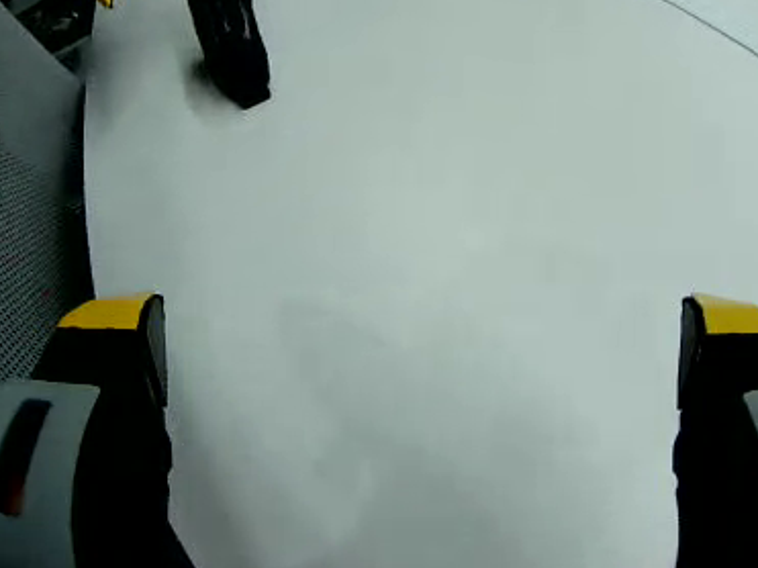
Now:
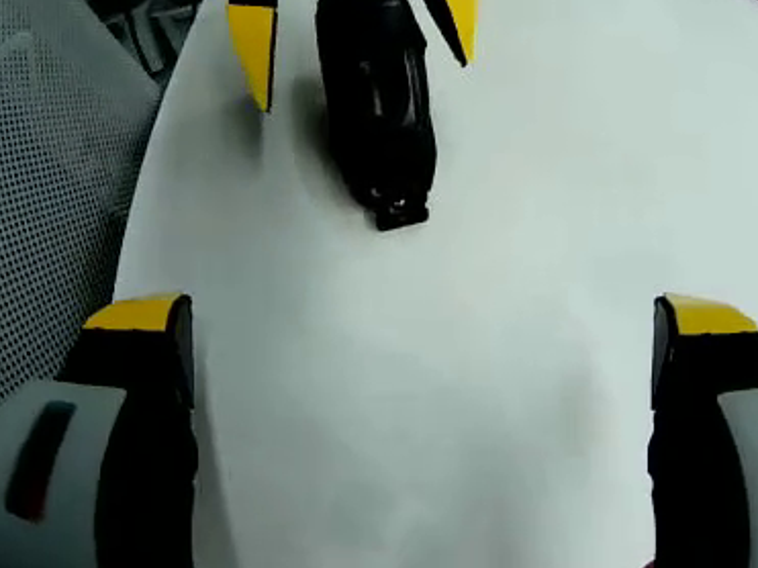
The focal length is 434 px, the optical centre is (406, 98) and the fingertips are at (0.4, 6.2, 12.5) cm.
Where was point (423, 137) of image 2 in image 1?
[257, 46]
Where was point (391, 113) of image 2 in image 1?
[235, 29]
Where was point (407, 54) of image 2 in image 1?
[239, 2]
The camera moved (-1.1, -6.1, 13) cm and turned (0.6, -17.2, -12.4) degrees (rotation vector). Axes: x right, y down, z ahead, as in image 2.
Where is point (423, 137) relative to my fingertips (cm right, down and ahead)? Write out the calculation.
Match in image 1: (257, 46)
Lens distortion: small
Corrected for the turn = (257, 46) rotated by (-0.6, 17.2, 12.4) degrees = (405, 38)
Shift in y = 38 - 137 = -99 px
Pixels from centre = 38 - 98 = -60 px
Depth = (focal length · move down - pixels from centre · move ahead) / shift = (434 · (-6.1) - (-60) · 13) / (-99) = (-2647.4 - (-780)) / (-99) = -1867.4 / (-99) = 18.9 cm
Right of the camera = (x - centre x) · depth / focal length = (423 - 406) · 18.9 / 434 = 0.7 cm
Down from the camera = (y - centre y) · depth / focal length = (137 - 98) · 18.9 / 434 = 1.7 cm
Offset = (right, down, depth) - fingertips = (0.7, 1.7, 18.9) - (0.4, 6.2, 12.5) = (0.3, -4.5, 6.4) cm
Between the fingers? no
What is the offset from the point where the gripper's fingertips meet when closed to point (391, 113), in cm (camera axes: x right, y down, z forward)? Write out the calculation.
Match in image 1: (235, 29)
Lens distortion: too large to triangulate
Depth by eye ≈ 17.8 cm
Right of the camera = (x - centre x) · depth / focal length = (391 - 406) · 17.8 / 434 = -0.6 cm
Down from the camera = (y - centre y) · depth / focal length = (113 - 98) · 17.8 / 434 = 0.6 cm
Offset = (right, down, depth) - fingertips = (-0.6, 0.6, 17.8) - (0.4, 6.2, 12.5) = (-1.0, -5.6, 5.3) cm
Between the fingers? no
